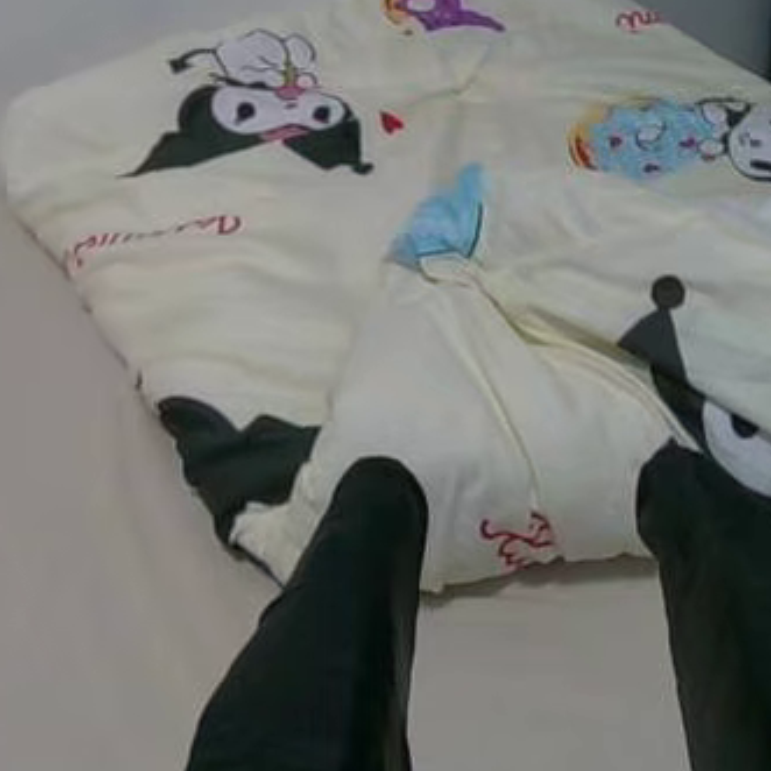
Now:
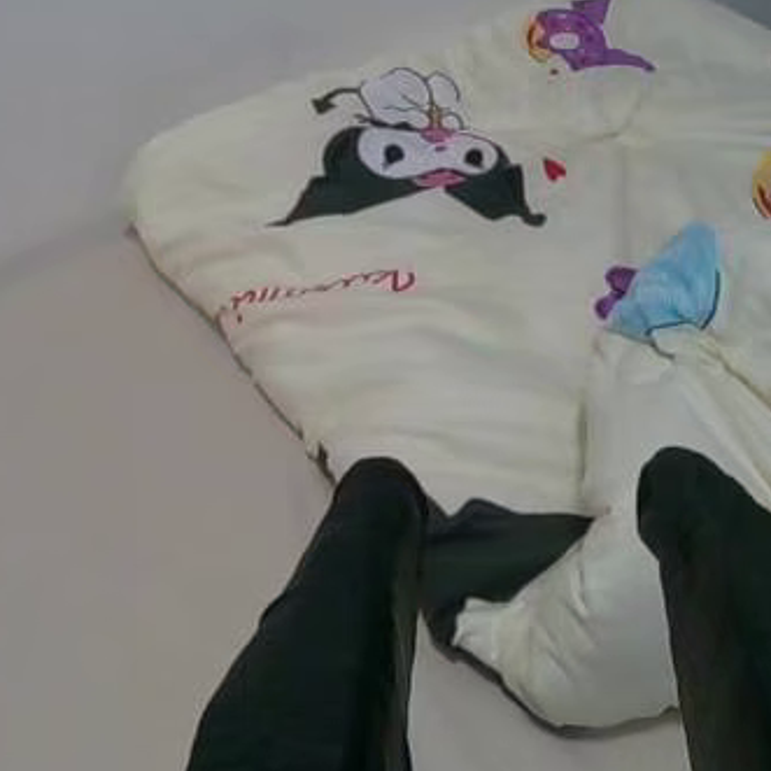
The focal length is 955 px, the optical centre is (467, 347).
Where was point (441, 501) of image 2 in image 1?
[232, 418]
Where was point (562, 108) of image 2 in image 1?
[411, 67]
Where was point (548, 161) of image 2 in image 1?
[386, 116]
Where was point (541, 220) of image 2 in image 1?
[369, 168]
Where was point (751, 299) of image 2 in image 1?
[506, 228]
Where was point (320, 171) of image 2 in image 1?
[174, 127]
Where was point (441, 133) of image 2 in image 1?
[294, 92]
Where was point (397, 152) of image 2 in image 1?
[249, 109]
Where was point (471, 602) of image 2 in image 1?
[251, 505]
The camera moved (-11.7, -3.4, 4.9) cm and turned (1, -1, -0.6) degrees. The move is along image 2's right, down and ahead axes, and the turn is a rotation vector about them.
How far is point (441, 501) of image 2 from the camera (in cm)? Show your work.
In image 1: (232, 418)
Lens distortion: small
With the camera's turn undone = (232, 418) rotated by (-1, 1, 0.6) degrees = (248, 432)
Shift in x = 248 − 441 = -193 px
Pixels from centre = 248 − 467 = -219 px
Depth = (focal length × move right − pixels from centre × move ahead) ÷ shift = (955 × (-11.7) − (-219) × 4.9) ÷ (-193) = (-11173.5 − (-1073.1)) ÷ (-193) = -10100.4 ÷ (-193) = 52.3 cm
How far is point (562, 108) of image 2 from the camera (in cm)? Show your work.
In image 1: (411, 67)
Lens distortion: small
With the camera's turn undone = (411, 67) rotated by (-1, 1, 0.6) degrees = (431, 85)
Shift in x = 431 − 562 = -131 px
Pixels from centre = 431 − 467 = -36 px
Depth = (focal length × move right − pixels from centre × move ahead) ÷ shift = (955 × (-11.7) − (-36) × 4.9) ÷ (-131) = (-11173.5 − (-176.4)) ÷ (-131) = -10997.1 ÷ (-131) = 83.9 cm
